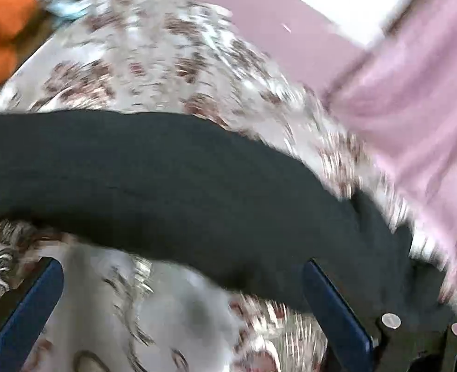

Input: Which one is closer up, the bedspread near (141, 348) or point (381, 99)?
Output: Looks like the bedspread near (141, 348).
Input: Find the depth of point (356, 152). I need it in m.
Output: The depth is 0.830m.
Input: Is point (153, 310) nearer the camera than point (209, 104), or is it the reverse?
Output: Pretty sure it's point (153, 310).
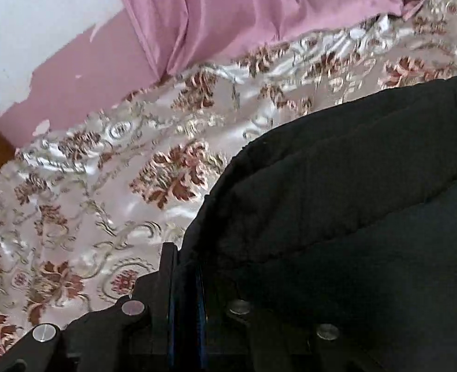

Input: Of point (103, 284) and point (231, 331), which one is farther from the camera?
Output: Point (103, 284), by depth.
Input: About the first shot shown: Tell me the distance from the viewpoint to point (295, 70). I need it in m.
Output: It's about 1.128m away.
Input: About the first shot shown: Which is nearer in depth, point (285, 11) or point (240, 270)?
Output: Point (240, 270), I think.
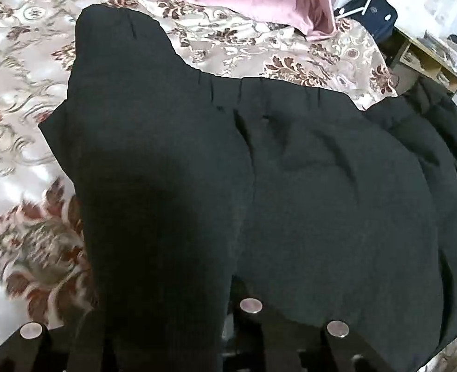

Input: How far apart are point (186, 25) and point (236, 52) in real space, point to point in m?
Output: Best guess: 0.296m.
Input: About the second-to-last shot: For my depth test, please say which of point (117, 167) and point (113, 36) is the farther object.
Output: That's point (113, 36).
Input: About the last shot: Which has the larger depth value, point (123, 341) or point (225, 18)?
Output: Farther: point (225, 18)
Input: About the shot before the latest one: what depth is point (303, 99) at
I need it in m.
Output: Roughly 0.542m.
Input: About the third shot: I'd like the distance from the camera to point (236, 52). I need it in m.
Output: About 0.646m from the camera.
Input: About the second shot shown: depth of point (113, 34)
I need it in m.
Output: That's 0.916m.
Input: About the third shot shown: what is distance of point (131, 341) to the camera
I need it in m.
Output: Approximately 0.077m.
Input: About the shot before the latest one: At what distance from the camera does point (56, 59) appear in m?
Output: 0.933m, roughly.
